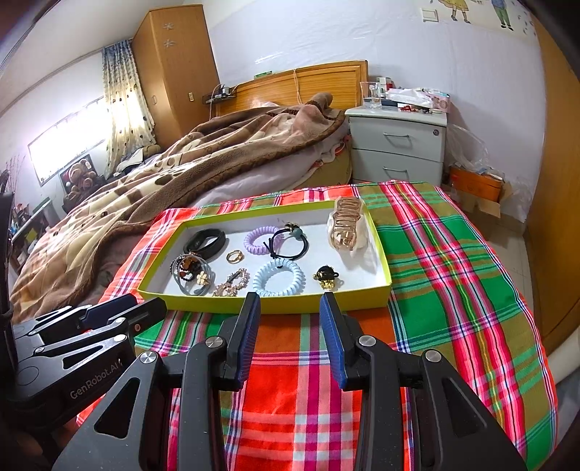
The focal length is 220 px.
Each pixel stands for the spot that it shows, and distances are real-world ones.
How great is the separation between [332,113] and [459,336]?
943 mm

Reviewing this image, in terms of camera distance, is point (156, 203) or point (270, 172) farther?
point (270, 172)

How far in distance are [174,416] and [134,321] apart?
0.336 ft

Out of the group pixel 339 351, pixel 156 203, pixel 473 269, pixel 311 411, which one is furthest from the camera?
pixel 156 203

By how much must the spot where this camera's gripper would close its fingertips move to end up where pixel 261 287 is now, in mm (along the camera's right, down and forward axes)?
(-29, 10, 103)

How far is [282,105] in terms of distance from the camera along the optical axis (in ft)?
4.338

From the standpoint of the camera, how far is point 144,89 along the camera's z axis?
158.7 centimetres

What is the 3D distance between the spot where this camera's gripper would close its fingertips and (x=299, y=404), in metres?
0.086

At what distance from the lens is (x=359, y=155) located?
2.741 ft

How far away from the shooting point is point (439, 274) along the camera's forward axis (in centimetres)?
19.9

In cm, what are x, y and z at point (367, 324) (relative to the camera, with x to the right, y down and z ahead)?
(7.0, 7.2, 18.1)

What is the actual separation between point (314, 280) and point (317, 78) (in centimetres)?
132.0

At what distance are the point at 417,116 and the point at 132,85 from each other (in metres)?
2.649

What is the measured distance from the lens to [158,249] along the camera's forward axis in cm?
32.8

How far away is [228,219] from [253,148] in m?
0.424

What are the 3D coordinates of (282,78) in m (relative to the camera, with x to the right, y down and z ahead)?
(-0.039, -1.109, 1.198)

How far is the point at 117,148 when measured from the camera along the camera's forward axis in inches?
66.57

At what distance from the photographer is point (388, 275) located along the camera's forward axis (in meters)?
0.179

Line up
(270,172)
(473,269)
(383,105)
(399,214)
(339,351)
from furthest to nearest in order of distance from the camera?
(383,105) → (270,172) → (399,214) → (473,269) → (339,351)

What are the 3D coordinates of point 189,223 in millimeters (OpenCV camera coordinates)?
(-158, -32, 330)

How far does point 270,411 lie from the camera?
135 millimetres

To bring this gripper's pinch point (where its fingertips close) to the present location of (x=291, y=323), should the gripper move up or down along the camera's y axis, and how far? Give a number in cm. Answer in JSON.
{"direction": "down", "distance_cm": 3.8}

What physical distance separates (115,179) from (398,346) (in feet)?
7.665

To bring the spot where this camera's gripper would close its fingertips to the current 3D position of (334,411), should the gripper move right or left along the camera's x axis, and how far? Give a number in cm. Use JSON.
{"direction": "right", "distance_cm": 3.3}

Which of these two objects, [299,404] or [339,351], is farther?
[299,404]

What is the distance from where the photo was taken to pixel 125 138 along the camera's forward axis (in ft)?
5.749

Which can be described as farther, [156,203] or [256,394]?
[156,203]
